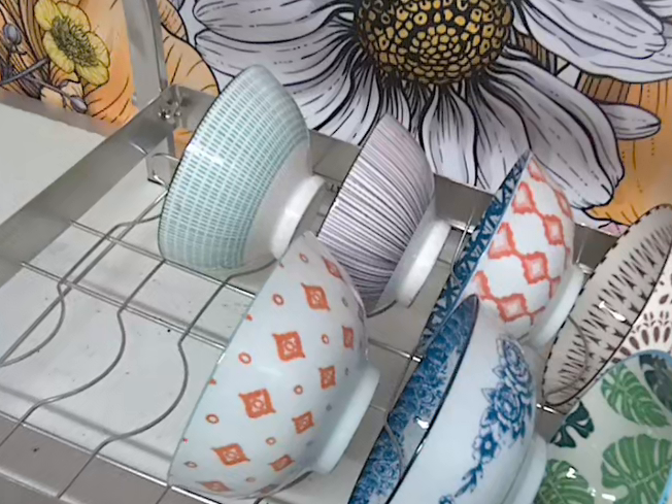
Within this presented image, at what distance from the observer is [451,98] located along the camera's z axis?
0.505 metres

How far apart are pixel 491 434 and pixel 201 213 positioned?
0.195m

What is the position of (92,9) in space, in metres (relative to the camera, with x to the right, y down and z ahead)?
(-0.178, -0.162, 0.576)

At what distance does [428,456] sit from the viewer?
226 millimetres

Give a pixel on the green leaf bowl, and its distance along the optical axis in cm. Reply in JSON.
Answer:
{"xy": [620, 503], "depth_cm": 29.8}

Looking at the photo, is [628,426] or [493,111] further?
[493,111]

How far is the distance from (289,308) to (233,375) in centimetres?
3.1

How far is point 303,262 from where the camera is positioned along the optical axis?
10.78 inches

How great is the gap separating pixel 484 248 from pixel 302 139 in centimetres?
12.6

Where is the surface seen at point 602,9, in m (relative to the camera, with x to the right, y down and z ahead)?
(0.165, -0.134, 0.439)

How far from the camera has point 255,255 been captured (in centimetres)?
39.4

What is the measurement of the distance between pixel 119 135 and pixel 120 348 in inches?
4.89

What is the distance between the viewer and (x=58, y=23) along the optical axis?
1.947 feet

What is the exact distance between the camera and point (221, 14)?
1.765ft

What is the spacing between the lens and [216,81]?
0.569 metres

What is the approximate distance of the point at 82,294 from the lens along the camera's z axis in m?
0.449
